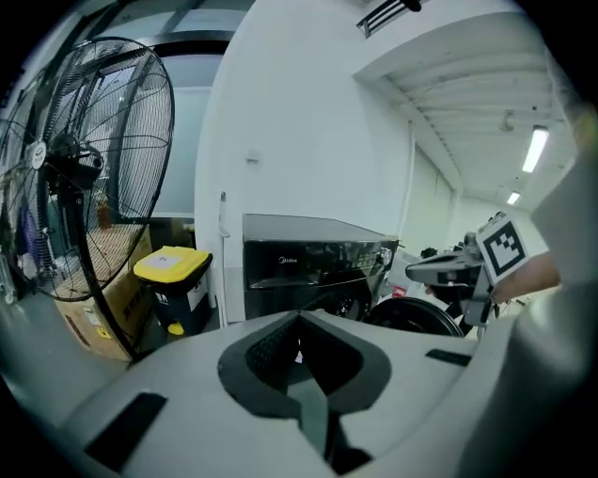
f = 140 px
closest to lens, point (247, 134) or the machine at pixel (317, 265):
The machine at pixel (317, 265).
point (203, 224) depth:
86 centimeters.
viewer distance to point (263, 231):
39 centimeters.
